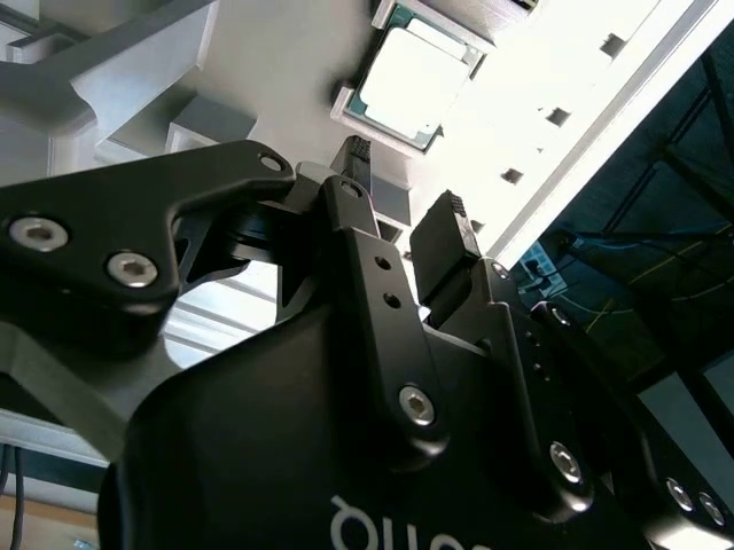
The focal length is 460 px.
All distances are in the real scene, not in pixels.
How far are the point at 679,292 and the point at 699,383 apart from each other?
37.4 centimetres

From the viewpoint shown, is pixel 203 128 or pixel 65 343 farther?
pixel 203 128

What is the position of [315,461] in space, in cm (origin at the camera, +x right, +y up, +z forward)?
(-0.7, -2.6, 6.2)

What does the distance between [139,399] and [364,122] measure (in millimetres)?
194

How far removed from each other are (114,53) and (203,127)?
3.11 inches

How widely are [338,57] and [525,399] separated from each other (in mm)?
195

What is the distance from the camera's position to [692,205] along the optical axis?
1.177 metres

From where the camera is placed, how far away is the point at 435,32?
0.665ft

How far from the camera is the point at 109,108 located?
14.1cm

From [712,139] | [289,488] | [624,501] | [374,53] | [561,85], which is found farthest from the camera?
[712,139]

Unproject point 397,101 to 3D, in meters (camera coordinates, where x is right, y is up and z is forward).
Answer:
(0.016, 0.084, 0.221)

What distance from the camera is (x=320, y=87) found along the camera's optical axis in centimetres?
23.3

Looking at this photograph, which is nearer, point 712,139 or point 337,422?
point 337,422

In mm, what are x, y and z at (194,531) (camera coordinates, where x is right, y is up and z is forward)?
(-18, -28, 49)

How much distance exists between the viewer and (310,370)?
0.074m

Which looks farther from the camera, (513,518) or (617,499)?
(617,499)

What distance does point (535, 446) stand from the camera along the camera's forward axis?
0.075 m

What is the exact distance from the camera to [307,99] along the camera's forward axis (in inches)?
9.31

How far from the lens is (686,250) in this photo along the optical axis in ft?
4.164

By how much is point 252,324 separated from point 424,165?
18.4cm

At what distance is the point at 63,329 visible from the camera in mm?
65

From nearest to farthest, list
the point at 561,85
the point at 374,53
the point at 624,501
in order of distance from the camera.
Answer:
1. the point at 624,501
2. the point at 374,53
3. the point at 561,85

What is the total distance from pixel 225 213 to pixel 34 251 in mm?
45
